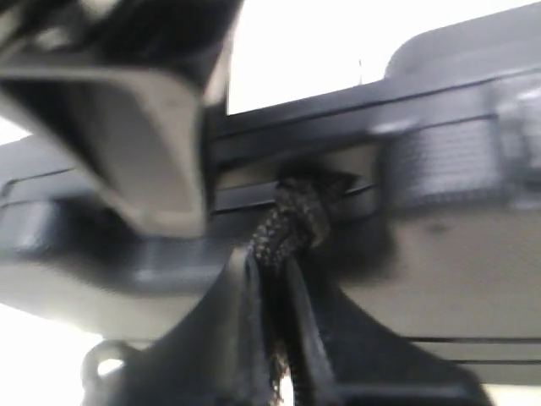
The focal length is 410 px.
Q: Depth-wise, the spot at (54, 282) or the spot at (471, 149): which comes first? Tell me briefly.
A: Going with the spot at (471, 149).
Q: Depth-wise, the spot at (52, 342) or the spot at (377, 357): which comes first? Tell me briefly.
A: Going with the spot at (377, 357).
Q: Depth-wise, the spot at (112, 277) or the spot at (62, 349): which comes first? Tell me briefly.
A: Going with the spot at (112, 277).
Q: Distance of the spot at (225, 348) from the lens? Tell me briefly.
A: 7.0 cm from the camera.
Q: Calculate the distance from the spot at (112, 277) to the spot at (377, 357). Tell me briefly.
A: Around 13.3 cm, point to point.
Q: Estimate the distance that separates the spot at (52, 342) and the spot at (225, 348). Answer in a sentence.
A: That's roughly 44.2 cm.
